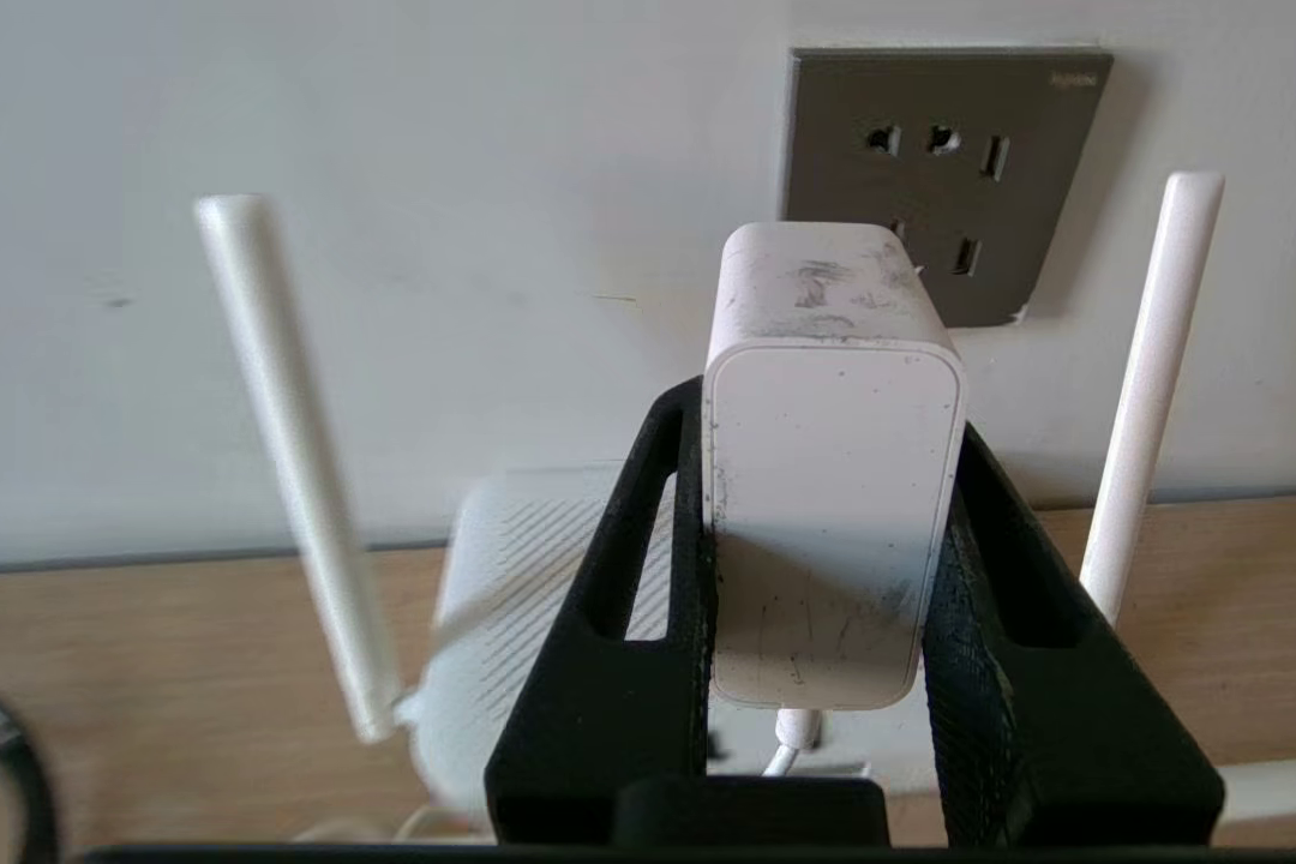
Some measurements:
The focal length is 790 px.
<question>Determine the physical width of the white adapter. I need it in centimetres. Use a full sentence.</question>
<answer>The estimated width of the white adapter is 3.0 centimetres.</answer>
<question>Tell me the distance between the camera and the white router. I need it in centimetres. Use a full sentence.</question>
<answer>The white router has a depth from the camera of 27.7 centimetres.</answer>
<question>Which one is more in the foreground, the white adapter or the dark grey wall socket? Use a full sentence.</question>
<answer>Weighing the white adapter against the dark grey wall socket for camera distance, the nearer is the white adapter.</answer>
